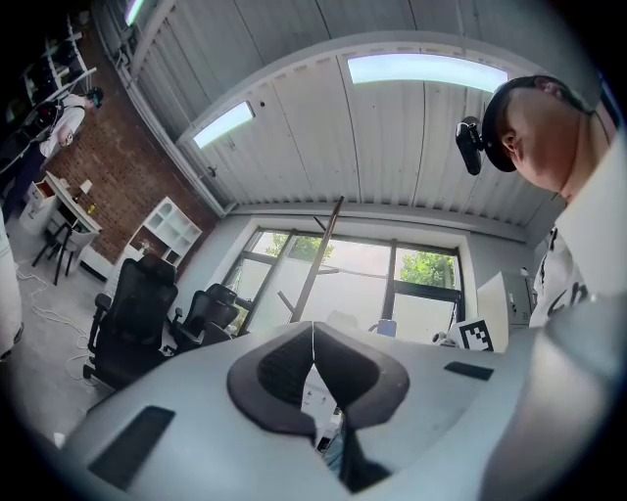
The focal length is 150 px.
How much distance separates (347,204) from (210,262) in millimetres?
2672

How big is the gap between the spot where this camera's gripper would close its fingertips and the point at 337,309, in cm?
187.0

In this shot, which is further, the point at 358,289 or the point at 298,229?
the point at 298,229

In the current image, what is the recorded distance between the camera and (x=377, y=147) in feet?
4.475

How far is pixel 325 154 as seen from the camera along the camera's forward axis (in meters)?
1.655

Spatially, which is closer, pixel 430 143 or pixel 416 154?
pixel 430 143

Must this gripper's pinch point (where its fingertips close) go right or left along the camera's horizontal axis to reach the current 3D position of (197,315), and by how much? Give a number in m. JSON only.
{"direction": "left", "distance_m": 1.162}

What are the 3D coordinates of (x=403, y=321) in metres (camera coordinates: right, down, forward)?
(1.059, 0.832, 1.483)

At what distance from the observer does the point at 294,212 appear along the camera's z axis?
251.5 centimetres

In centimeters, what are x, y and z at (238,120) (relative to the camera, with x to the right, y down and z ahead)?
(-81.0, -142.5, 120.7)

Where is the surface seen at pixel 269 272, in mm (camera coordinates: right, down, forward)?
(-689, 352, 2318)

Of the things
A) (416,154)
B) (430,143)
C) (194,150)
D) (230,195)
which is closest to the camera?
(430,143)

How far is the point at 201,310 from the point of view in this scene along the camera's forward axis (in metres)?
1.222

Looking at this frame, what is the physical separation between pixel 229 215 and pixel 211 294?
254.0 centimetres

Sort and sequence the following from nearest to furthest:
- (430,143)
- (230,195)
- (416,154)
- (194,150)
1. (430,143)
2. (416,154)
3. (194,150)
4. (230,195)

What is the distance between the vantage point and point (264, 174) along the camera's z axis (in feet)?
7.392

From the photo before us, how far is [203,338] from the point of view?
1.079 meters

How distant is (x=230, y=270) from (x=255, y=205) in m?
1.423

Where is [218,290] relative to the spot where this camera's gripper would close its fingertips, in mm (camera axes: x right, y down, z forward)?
(-996, 364, 1276)

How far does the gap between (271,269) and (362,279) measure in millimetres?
1409

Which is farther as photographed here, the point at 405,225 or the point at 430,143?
the point at 405,225

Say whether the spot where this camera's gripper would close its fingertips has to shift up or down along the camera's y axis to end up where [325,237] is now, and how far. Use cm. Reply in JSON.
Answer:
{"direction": "up", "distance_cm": 11.4}

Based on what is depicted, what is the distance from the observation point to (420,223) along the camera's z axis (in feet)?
5.726

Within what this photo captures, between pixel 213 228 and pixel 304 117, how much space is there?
3067 millimetres

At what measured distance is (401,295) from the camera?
164.3 cm

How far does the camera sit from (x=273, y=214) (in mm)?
2764

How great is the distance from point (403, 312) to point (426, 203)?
4.800 feet
